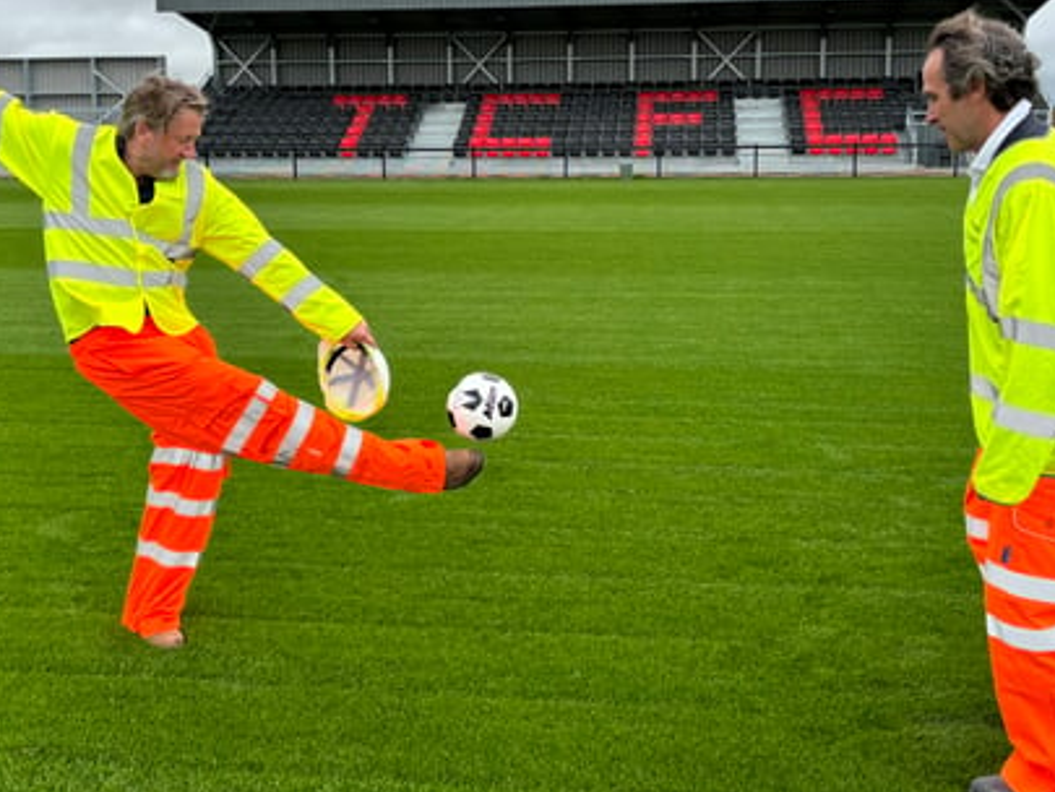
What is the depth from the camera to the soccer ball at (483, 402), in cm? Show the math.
Edge pixels: (445, 406), (520, 406)
True size across the line of sight ≈ 30.1 cm
Size in pixels = 520 - 445 = 75 px
Focal length ≈ 1220 px
Depth = focal length * true size / size in pixels = 1220 * 30.1 / 75 = 489.6 cm
